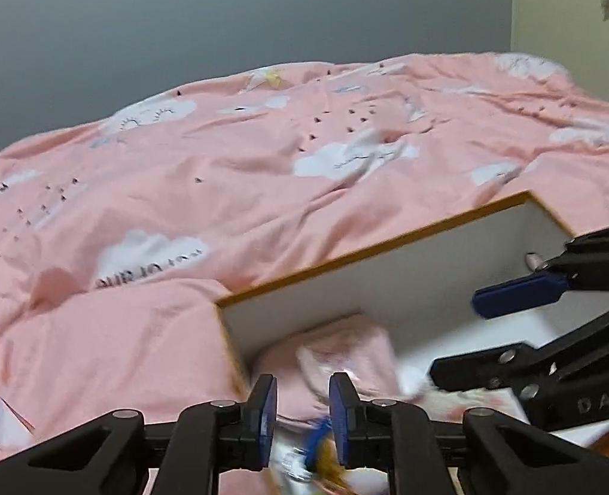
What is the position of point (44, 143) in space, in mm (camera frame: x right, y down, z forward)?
(-662, -274, 983)

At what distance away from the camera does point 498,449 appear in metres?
0.075

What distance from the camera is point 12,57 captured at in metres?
1.595

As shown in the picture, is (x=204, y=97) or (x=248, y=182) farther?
(x=204, y=97)

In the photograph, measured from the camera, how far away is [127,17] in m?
1.727

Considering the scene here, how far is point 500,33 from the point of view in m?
2.386

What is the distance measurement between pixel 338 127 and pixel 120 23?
1528 millimetres

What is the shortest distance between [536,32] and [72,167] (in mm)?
2594

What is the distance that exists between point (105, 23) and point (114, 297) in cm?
178.5

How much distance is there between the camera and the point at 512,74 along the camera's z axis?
1094 mm

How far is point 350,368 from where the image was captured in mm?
371

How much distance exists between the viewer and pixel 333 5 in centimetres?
202.8

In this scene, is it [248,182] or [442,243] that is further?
[248,182]

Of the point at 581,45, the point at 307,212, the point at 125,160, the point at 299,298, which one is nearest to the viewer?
the point at 299,298

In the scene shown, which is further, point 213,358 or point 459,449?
point 213,358

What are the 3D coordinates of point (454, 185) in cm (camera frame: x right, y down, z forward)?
(22.3, -9.5, 63.6)

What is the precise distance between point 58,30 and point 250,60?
946 millimetres

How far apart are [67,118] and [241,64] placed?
88.5 centimetres

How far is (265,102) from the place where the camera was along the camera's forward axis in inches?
38.92

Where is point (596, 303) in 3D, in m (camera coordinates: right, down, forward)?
(0.254, 0.045, 0.327)

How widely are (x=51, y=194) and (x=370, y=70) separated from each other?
88.6 centimetres

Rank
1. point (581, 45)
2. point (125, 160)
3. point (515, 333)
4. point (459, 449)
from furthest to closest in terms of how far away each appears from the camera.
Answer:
point (581, 45) > point (125, 160) > point (515, 333) > point (459, 449)

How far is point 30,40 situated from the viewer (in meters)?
1.593
